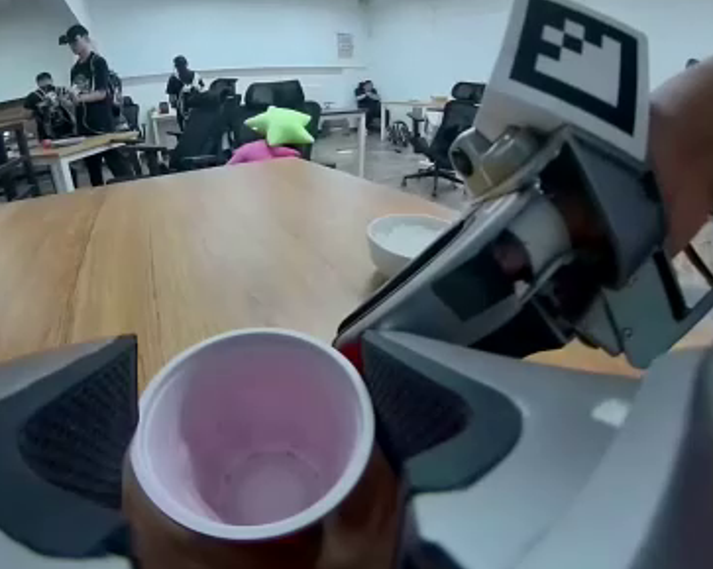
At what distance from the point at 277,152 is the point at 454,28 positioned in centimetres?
527.9

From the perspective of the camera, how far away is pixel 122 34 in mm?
2583

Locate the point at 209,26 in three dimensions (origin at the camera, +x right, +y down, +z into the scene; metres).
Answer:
(-2.285, -4.408, 3.367)

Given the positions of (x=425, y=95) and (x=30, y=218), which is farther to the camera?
(x=425, y=95)

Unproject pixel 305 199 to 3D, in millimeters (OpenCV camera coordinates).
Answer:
(-87, -151, 512)

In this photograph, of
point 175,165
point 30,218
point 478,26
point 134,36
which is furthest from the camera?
point 478,26

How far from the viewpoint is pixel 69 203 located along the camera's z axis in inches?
16.41

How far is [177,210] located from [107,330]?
30.1cm

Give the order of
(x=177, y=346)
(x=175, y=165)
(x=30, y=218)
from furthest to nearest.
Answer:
(x=175, y=165) > (x=30, y=218) > (x=177, y=346)

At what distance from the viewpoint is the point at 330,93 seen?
218.19 inches

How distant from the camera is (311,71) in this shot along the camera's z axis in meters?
5.008

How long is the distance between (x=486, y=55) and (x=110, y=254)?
5.936 metres

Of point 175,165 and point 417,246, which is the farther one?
point 175,165

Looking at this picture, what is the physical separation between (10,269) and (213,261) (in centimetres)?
28.5

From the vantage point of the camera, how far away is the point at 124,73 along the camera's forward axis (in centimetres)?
298.5

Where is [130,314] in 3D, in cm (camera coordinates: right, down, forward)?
(-19.8, 4.0, 22.3)

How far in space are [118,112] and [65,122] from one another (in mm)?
777

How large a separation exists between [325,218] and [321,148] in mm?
4971

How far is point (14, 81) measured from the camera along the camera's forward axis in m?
1.810

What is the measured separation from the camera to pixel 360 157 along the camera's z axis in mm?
3190

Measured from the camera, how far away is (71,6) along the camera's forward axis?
117.7 cm

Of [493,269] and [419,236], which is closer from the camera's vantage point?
[493,269]

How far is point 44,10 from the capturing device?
1496mm
